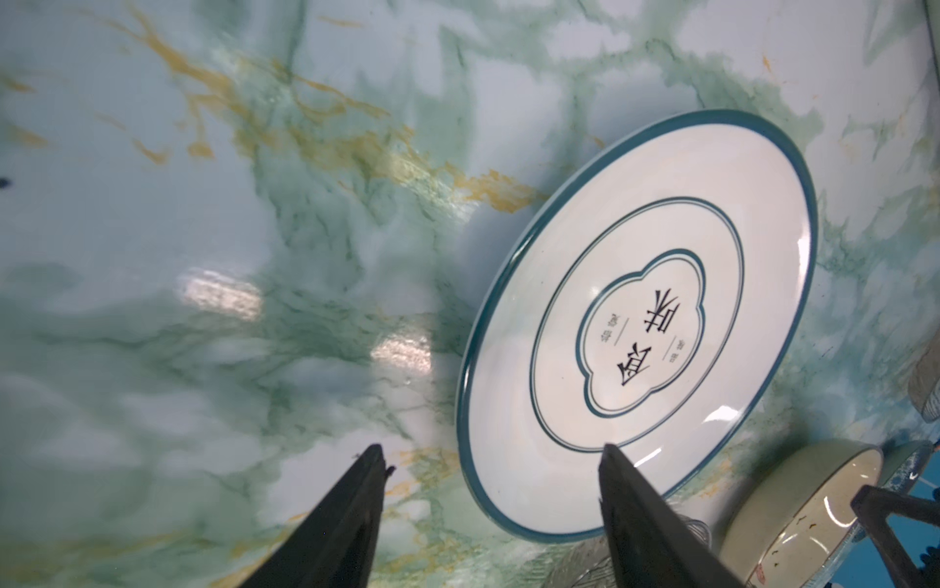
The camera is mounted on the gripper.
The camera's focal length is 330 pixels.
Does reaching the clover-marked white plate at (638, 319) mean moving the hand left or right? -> Right
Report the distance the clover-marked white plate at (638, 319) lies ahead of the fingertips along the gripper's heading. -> Approx. 5.7 centimetres
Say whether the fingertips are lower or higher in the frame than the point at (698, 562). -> Higher
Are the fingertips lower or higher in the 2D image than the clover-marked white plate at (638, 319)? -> Lower
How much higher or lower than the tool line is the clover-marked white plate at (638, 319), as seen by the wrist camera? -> Up: 0.6 centimetres
